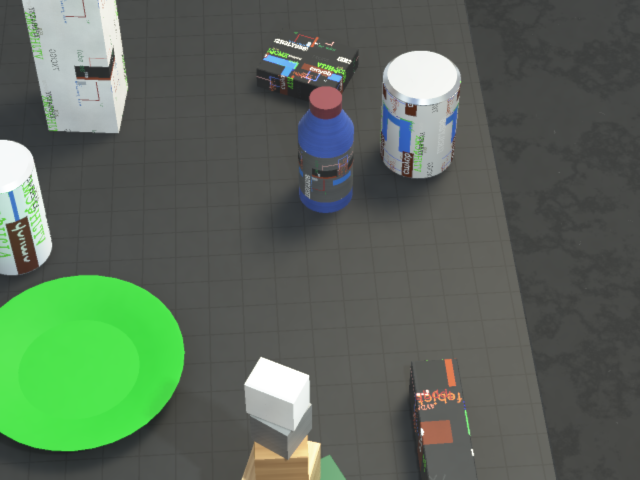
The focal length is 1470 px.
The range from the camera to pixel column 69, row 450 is 4 feet.
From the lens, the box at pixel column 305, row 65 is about 5 feet away.
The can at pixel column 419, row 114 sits 5 feet from the camera.
